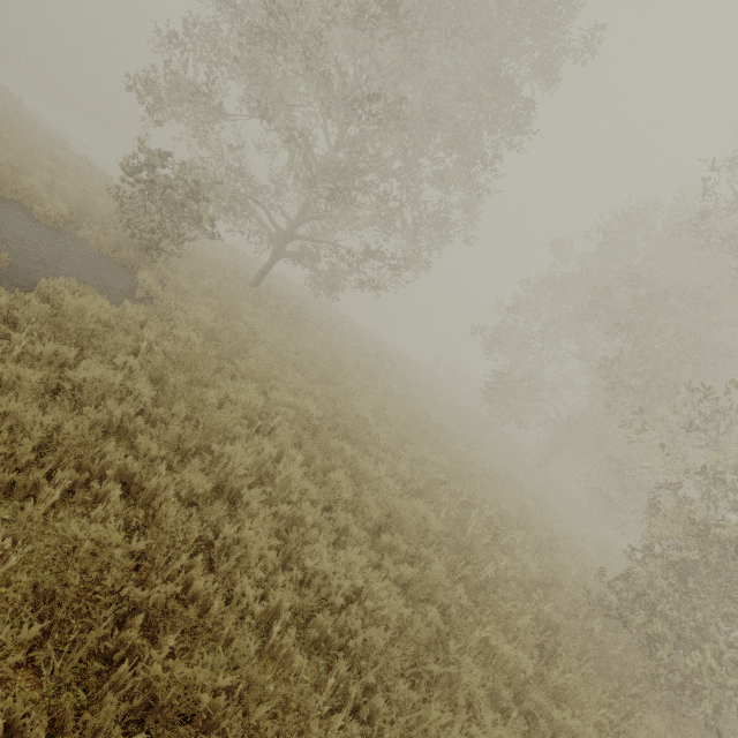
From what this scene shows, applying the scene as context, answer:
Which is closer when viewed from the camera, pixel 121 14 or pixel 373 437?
pixel 373 437

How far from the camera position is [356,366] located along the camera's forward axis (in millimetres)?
15812

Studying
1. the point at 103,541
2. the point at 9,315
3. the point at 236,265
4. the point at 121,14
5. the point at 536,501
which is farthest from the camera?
the point at 121,14

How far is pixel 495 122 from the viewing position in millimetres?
11430

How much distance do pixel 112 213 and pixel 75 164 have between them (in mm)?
7905

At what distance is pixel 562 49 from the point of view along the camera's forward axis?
1138cm

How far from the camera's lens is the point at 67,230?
31.6ft

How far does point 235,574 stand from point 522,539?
22.8 ft

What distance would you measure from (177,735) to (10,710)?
1.06m

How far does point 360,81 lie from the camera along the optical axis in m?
13.2

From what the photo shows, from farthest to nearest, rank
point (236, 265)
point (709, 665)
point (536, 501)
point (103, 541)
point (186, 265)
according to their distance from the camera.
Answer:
point (236, 265), point (536, 501), point (186, 265), point (709, 665), point (103, 541)

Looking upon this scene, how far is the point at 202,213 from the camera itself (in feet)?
34.8

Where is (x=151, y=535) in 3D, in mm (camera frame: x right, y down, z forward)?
(-2116, 1622, 3592)

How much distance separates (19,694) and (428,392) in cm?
1876

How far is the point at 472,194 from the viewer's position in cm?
1204

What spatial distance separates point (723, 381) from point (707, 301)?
2.95 metres

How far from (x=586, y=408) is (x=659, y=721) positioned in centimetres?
1617

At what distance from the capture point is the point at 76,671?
258 centimetres

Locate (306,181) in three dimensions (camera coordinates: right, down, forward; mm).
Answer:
(-2050, -6114, 12039)

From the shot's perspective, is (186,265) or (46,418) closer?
(46,418)

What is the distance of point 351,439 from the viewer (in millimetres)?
7961

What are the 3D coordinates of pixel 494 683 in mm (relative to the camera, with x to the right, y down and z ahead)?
(1564, 3928, 4613)

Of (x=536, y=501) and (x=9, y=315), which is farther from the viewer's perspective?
(x=536, y=501)
